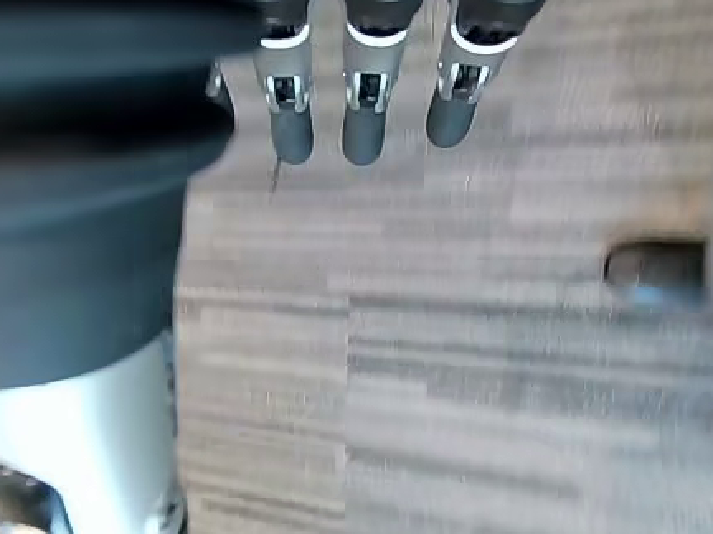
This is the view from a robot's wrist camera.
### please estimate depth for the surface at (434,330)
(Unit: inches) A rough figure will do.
25

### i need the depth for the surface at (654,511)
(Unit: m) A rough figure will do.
0.54

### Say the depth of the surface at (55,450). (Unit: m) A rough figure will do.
0.07

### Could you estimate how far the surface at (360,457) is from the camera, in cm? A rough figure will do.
66

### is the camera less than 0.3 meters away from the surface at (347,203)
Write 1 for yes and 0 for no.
0

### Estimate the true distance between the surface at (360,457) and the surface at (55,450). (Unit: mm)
637

